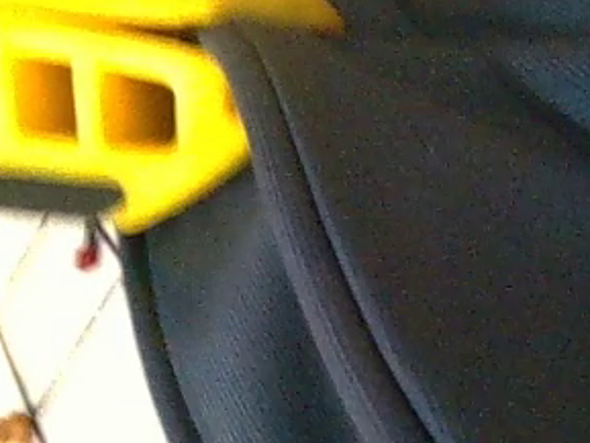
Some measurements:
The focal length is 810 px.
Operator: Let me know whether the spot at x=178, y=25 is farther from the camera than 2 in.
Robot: Yes.
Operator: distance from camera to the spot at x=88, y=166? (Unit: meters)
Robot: Approximately 0.112 m.
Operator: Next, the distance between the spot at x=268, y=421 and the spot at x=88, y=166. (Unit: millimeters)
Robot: Approximately 42 mm.
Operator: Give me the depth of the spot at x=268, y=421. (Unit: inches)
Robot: Approximately 4.2 in.
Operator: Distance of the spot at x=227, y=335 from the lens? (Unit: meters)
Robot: Approximately 0.114 m.
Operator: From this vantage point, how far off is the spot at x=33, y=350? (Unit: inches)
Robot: Approximately 18.1 in.
